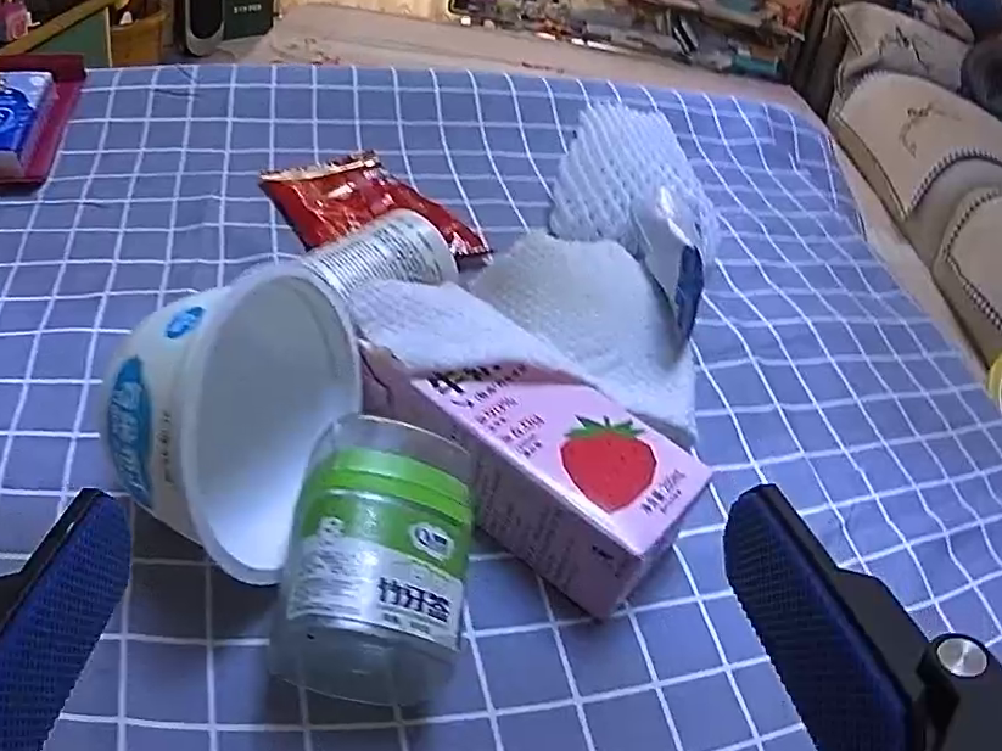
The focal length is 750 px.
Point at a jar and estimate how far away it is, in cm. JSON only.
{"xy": [376, 566], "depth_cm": 17.6}
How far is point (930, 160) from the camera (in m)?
1.454
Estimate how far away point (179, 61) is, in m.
2.303
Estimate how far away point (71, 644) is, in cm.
8.4
